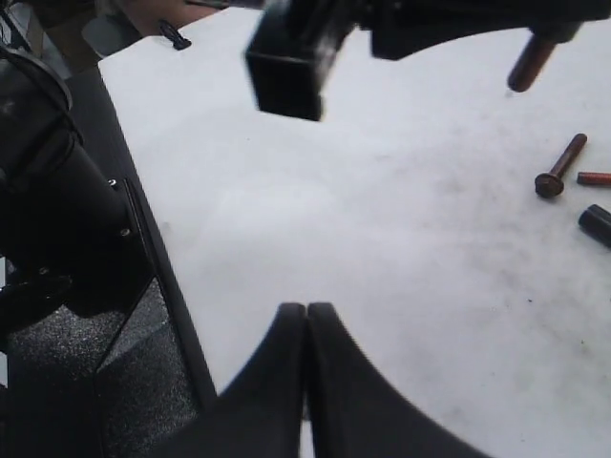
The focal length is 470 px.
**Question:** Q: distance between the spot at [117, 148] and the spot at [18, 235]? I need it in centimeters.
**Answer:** 17.0

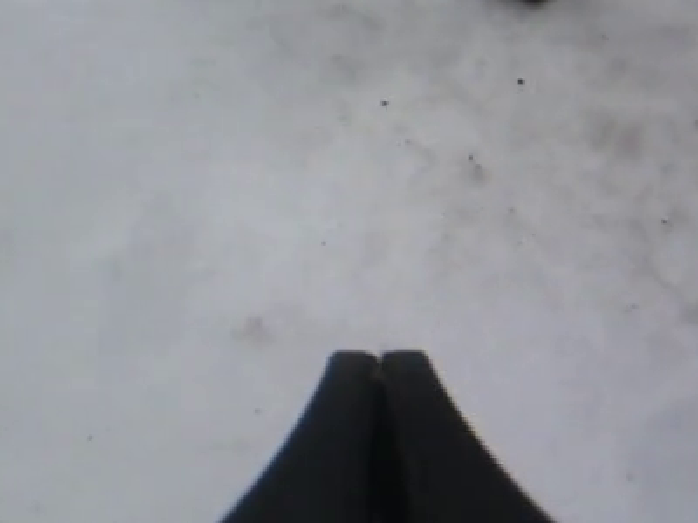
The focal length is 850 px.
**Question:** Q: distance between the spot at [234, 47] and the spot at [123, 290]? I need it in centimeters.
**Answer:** 9.8

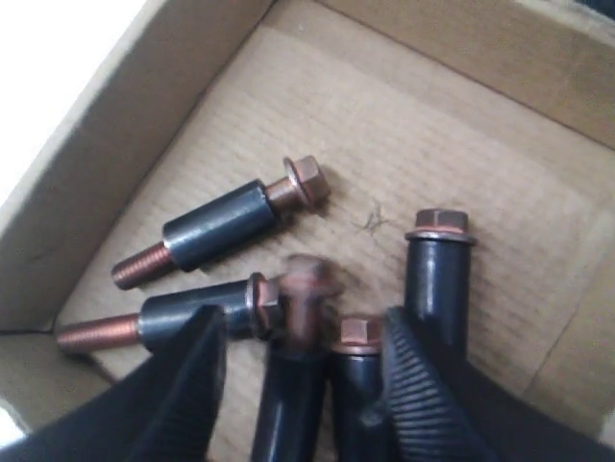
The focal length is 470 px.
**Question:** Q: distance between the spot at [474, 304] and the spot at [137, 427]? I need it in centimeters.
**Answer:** 10.5

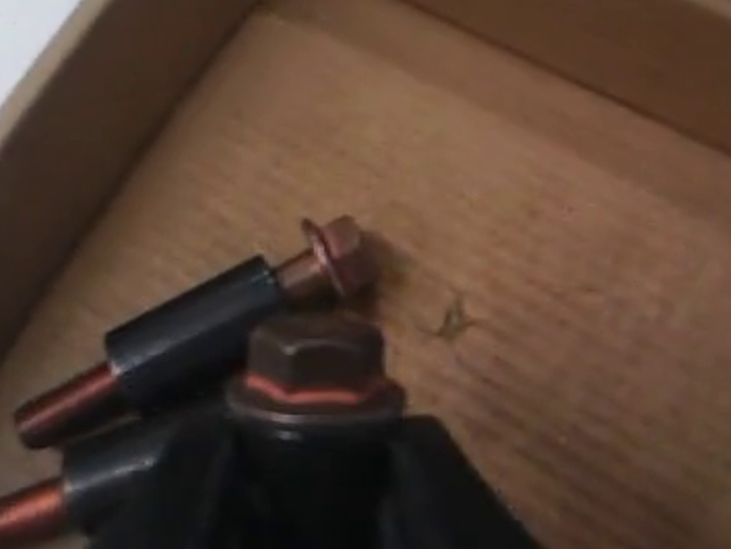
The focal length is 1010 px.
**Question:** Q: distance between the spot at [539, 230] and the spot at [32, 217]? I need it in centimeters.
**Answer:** 9.9

